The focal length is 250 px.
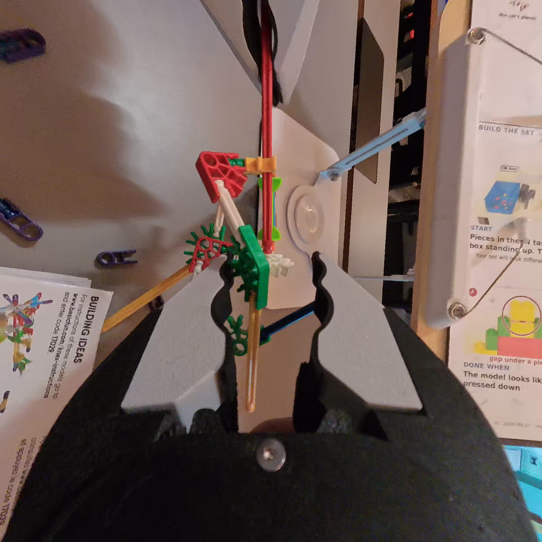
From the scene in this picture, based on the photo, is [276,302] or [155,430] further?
[276,302]

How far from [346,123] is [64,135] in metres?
0.382

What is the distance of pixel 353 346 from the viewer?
3.00 inches

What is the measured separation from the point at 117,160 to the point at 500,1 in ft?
1.028

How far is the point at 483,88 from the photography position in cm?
19.6

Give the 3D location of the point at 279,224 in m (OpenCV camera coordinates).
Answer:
(0.011, -0.053, 0.298)

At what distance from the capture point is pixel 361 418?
6.3 cm

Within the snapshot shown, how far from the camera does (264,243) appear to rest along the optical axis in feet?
0.483

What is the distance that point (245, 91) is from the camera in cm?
26.3

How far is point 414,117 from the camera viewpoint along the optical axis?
22.7cm

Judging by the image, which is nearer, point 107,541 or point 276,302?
point 107,541

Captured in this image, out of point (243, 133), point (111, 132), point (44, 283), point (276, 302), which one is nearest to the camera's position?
point (44, 283)

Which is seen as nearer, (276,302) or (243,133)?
(243,133)

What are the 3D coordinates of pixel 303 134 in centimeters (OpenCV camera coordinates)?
(4.2, -17.1, 32.6)

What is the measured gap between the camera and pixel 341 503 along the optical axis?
0.137ft

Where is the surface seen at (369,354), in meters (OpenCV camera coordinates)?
(0.029, 0.025, 0.074)

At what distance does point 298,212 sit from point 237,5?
0.208 m

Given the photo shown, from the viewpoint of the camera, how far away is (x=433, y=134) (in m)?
0.199

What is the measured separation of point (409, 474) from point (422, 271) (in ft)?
0.585

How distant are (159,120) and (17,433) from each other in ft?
0.716

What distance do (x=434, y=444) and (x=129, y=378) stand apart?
75mm

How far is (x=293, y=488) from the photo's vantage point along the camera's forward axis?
0.143ft

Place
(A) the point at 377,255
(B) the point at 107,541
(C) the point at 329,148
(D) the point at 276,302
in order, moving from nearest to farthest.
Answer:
(B) the point at 107,541, (D) the point at 276,302, (C) the point at 329,148, (A) the point at 377,255
